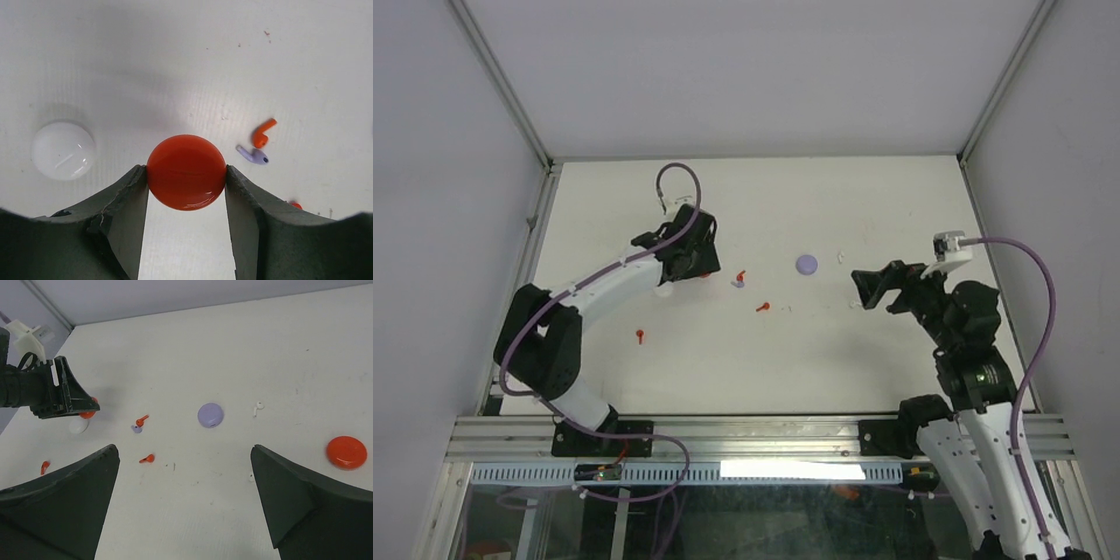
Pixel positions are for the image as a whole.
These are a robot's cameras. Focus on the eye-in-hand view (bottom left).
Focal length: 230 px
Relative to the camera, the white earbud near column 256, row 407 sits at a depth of 42.4 cm.
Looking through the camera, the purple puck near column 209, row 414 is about 43.1 cm away.
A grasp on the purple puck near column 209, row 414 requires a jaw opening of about 5.0 cm.
